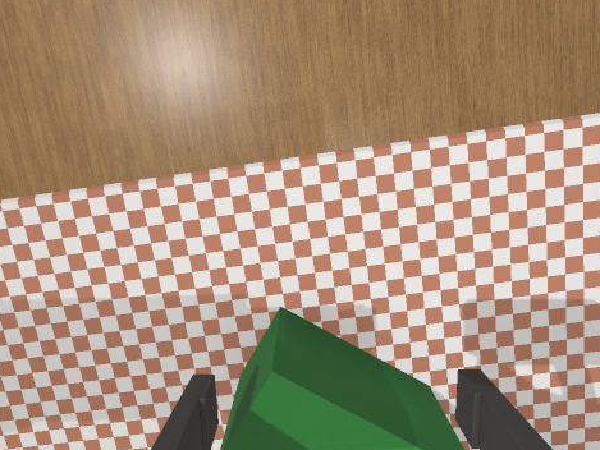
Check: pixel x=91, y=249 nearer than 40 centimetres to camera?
Yes.
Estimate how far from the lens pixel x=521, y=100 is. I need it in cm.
98.0 centimetres.
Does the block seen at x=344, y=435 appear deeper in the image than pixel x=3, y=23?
No.
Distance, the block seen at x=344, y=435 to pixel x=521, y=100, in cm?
105.7 centimetres.
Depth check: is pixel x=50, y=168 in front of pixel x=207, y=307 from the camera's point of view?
No.
